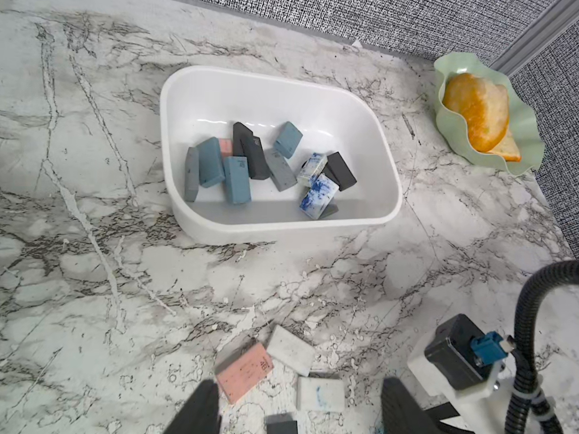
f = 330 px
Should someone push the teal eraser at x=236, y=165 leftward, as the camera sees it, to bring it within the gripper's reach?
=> No
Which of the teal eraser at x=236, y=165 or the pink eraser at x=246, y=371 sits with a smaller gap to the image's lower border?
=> The pink eraser
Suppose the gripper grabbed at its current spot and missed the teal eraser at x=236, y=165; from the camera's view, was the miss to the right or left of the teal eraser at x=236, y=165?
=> Right
